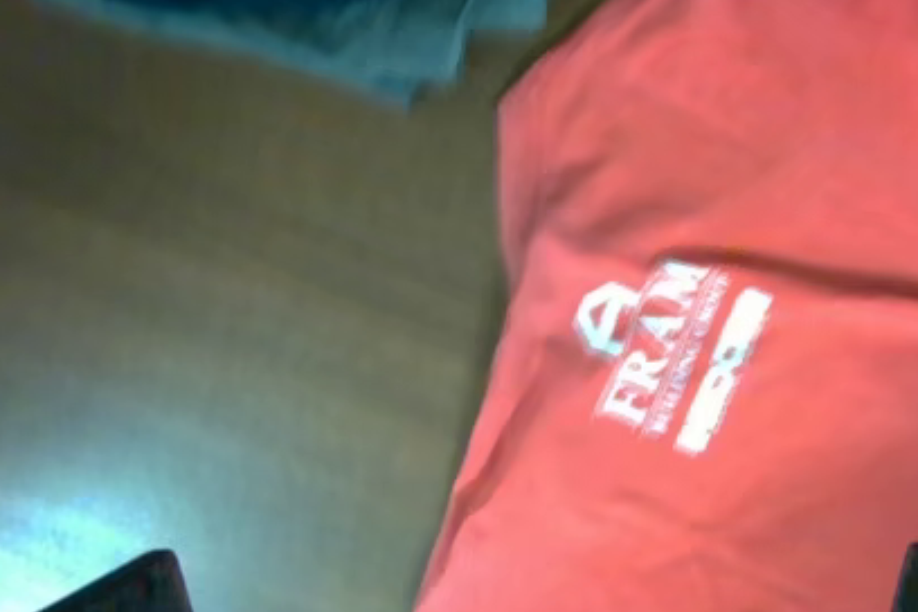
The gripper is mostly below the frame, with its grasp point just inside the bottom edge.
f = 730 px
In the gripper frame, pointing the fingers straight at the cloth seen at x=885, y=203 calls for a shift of 19.3 cm right and 4.7 cm down.
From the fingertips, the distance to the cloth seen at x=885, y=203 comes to 38.7 cm.
